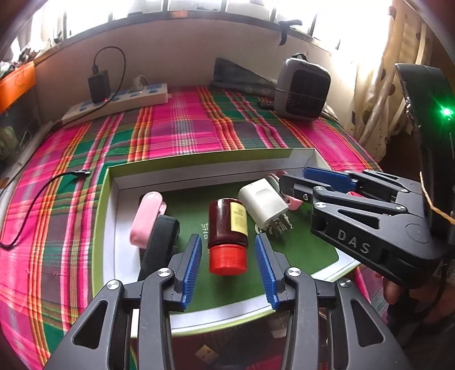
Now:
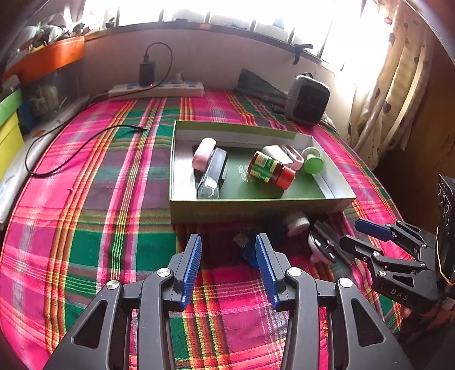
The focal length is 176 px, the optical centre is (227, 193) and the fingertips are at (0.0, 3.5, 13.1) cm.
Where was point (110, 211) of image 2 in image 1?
[63, 306]
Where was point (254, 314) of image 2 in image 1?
out of view
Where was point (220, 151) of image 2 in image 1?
[165, 219]
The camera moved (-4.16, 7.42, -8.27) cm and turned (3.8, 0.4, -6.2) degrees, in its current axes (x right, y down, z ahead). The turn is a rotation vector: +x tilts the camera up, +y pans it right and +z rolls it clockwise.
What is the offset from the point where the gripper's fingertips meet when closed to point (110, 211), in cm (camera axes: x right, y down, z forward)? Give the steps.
In image 1: (63, 306)
Lens distortion: too large to triangulate
Depth by eye ~ 15.4 cm
Right of the camera ~ -12.2 cm
Down from the camera ~ 1.9 cm
Offset = (right, down, depth) - fingertips = (-12.2, 1.9, 15.4) - (0.0, 3.5, 13.1) = (-12.2, -1.6, 2.3) cm
Would closing now pinch that exact spot? no
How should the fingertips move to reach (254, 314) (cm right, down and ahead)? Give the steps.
In image 1: out of view, so can't triangulate
Depth by eye ~ 12.1 cm
Right of the camera ~ 2.3 cm
Down from the camera ~ 10.1 cm
Offset = (right, down, depth) - fingertips = (2.3, 10.1, 12.1) - (0.0, 3.5, 13.1) = (2.3, 6.6, -1.0) cm
Would closing now pinch that exact spot? no
